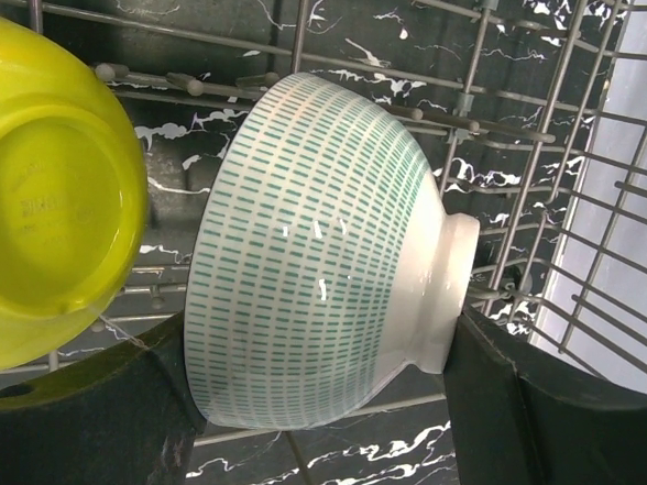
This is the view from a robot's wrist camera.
Prompt: What is the depth value of the point at (459, 107)? No need to be exact.
Response: 32 centimetres.

Prompt: What's the camera's distance to the point at (526, 272)? No need to be exact.
Response: 38 centimetres.

Prompt: Estimate the real-world distance between the point at (459, 107) and the point at (56, 25). No need to be exact.
Response: 23 centimetres.

Prompt: In this photo, does the point at (344, 305) lie less than 20 centimetres from the point the shot was taken from? (yes/no)
Response: Yes.

Prompt: Tell me which of the point at (62, 300) and the point at (193, 324) sits nearer to the lens.
Response: The point at (193, 324).

Prompt: The point at (56, 25) is how far from the camera? No need to be exact.
Response: 23 centimetres.

Prompt: what depth is the point at (51, 242) at
No need to be exact.
Response: 14 centimetres.

